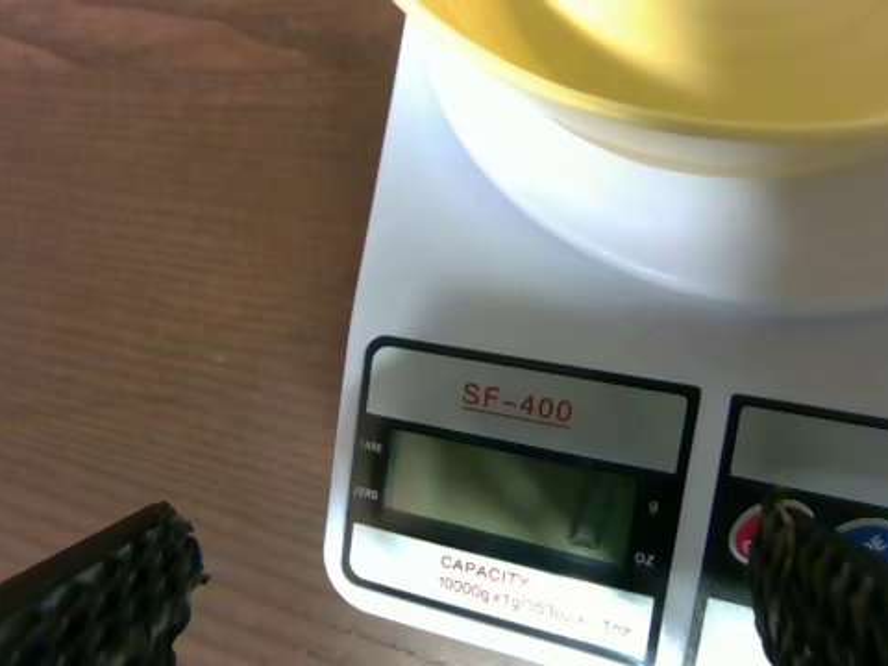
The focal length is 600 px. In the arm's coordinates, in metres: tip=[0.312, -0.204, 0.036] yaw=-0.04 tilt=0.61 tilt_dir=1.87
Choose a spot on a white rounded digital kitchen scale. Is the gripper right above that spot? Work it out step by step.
White rounded digital kitchen scale: at (583, 409)
Where the gripper would land: (502, 515)
Offset right in the picture ≈ 0.016 m
Offset up in the picture ≈ 0.022 m
Picture right, in the arm's axes = (cos(yaw), sin(yaw)) = (cos(-0.04), sin(-0.04)) = (0.999, -0.040)
Picture up, in the arm's axes = (-sin(yaw), cos(yaw)) = (0.040, 0.999)
Move = offset right × picture right + offset up × picture up = 0.016 × (0.999, -0.040) + 0.022 × (0.040, 0.999) = (0.017, 0.021) m
Target = tip + move = (0.312, -0.204) + (0.017, 0.021) = (0.329, -0.183) m
Distance to move = √(0.017² + 0.021²) = 0.027 m
Lined up (within 0.02 m)? 0.027 ≥ 0.02, so no
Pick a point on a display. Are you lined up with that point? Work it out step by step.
Display: at (554, 505)
Where the gripper would land: (502, 515)
Offset right in the picture ≈ 0.010 m
Offset up in the picture ≈ 0.002 m
Picture right, in the arm's axes = (cos(yaw), sin(yaw)) = (cos(-0.04), sin(-0.04)) = (0.999, -0.040)
Picture up, in the arm's axes = (-sin(yaw), cos(yaw)) = (0.040, 0.999)
Move = offset right × picture right + offset up × picture up = 0.010 × (0.999, -0.040) + 0.002 × (0.040, 0.999) = (0.010, 0.002) m
Target = tip + move = (0.312, -0.204) + (0.010, 0.002) = (0.322, -0.202) m
Distance to move = √(0.010² + 0.002²) = 0.010 m
Lined up (within 0.02 m)? 0.010 < 0.02, so yes
